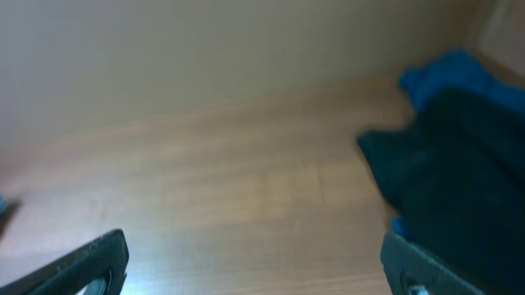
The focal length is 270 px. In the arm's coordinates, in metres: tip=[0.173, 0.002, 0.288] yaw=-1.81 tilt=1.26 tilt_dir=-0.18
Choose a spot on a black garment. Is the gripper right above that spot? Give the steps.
Black garment: pixel (451, 188)
Going straight down, the gripper lands: below the picture
Offset right in the picture: about 0.225 m
Offset up in the picture: about 0.191 m
Picture right, in the arm's axes = (cos(yaw), sin(yaw)) = (cos(-1.81), sin(-1.81)) = (-0.237, -0.972)
Picture up, in the arm's axes = (-sin(yaw), cos(yaw)) = (0.972, -0.237)
Move = offset right * picture right + offset up * picture up = 0.225 * (-0.237, -0.972) + 0.191 * (0.972, -0.237) = (0.132, -0.264) m
Target = tip + move = (0.173, 0.002) + (0.132, -0.264) = (0.305, -0.262) m
Distance to move = sqrt(0.132^2 + (-0.264)^2) = 0.295 m
Lined up (within 0.02 m)? 0.295 >= 0.02, so no
